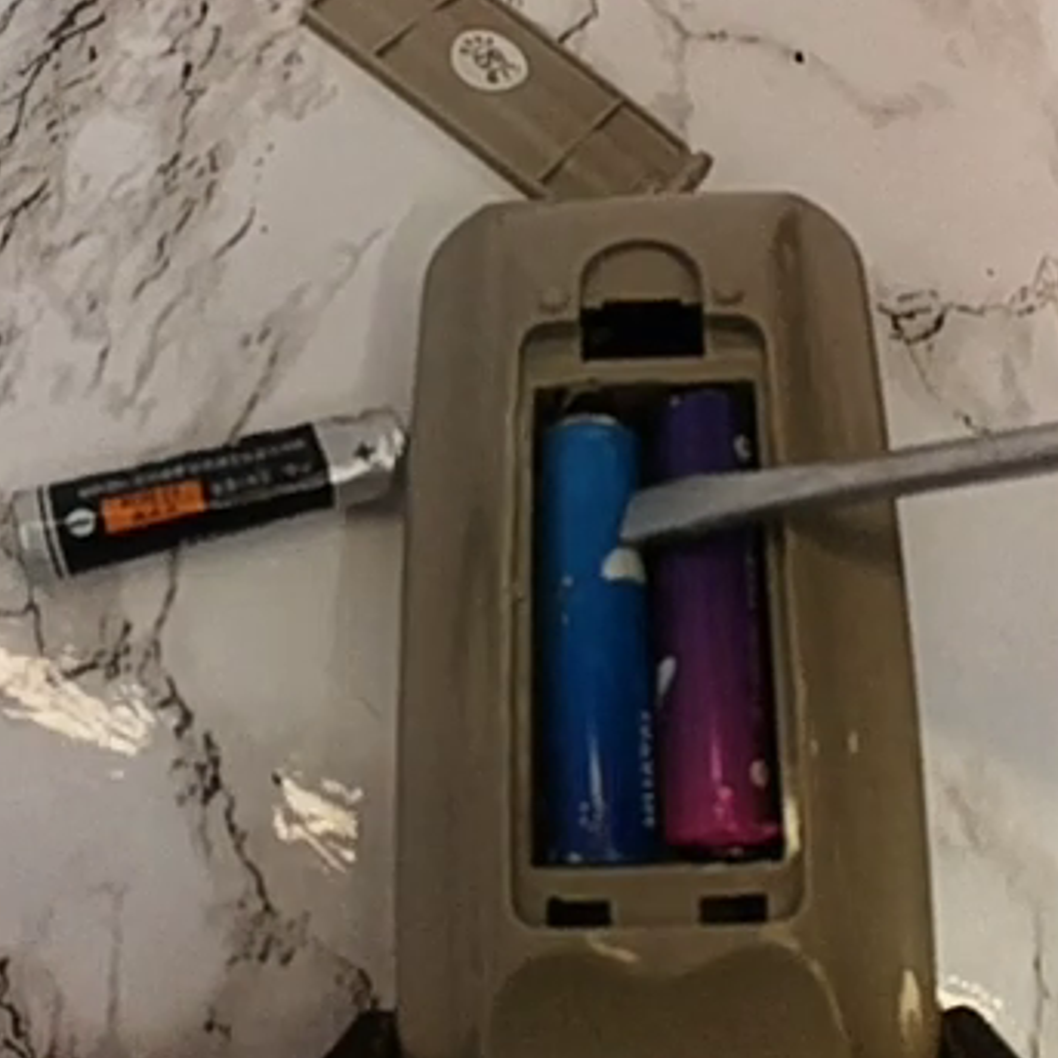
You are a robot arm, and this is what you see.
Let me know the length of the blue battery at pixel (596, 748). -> About 4.1cm, I think.
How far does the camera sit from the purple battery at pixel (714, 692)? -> Estimated at 8.9cm.
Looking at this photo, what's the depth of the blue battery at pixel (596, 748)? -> Somewhere near 8.8cm.
